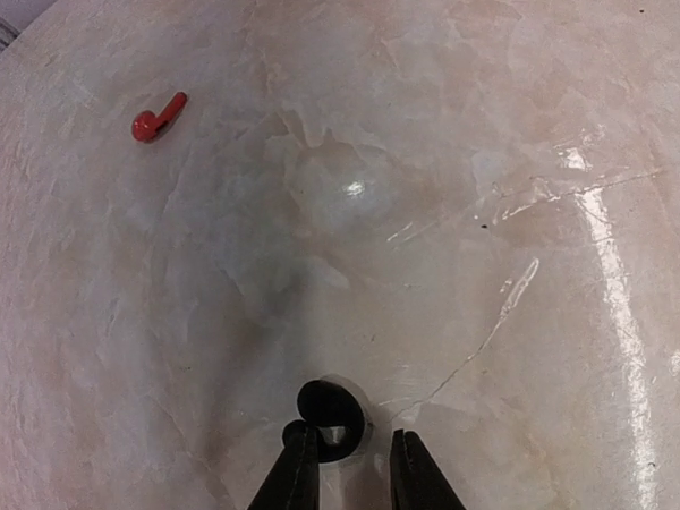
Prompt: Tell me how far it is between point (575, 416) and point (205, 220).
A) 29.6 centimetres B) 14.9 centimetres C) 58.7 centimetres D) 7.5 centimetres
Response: B

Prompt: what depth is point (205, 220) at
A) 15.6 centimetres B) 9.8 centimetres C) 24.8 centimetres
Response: A

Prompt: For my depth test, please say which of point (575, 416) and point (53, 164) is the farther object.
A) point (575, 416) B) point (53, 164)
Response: B

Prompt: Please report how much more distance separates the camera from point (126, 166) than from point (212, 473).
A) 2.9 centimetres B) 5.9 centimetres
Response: B

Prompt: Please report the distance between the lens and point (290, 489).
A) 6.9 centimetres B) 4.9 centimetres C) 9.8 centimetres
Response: A

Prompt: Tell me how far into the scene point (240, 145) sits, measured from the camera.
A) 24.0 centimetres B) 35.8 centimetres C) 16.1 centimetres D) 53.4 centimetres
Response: C

